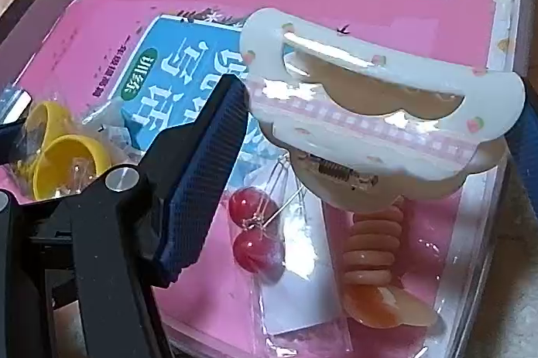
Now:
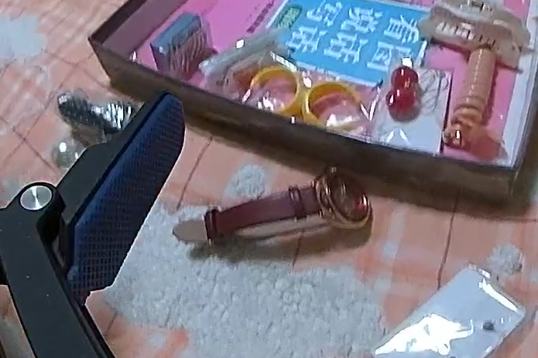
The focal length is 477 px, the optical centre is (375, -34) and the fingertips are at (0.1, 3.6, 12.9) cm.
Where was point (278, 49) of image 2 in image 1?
[119, 128]
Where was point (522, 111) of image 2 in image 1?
[475, 241]
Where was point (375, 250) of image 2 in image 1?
out of view
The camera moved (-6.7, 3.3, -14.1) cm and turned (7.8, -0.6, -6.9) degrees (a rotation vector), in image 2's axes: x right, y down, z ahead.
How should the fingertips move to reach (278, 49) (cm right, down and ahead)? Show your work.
Match in image 1: (119, 128)
Lens distortion: too large to triangulate
Depth ≈ 31.9 cm
Right of the camera ≈ -6.6 cm
Down from the camera ≈ 5.7 cm
Offset = (right, down, depth) − fingertips = (-6.6, 5.7, 31.9) − (0.1, 3.6, 12.9) = (-6.7, 2.1, 19.0) cm
Between the fingers? no
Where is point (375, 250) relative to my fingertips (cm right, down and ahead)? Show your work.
Match in image 1: out of view, so can't triangulate
Depth ≈ 21.3 cm
Right of the camera ≈ 0.0 cm
Down from the camera ≈ 14.6 cm
Offset = (right, down, depth) − fingertips = (0.0, 14.6, 21.3) − (0.1, 3.6, 12.9) = (-0.1, 11.0, 8.4) cm
Between the fingers? no
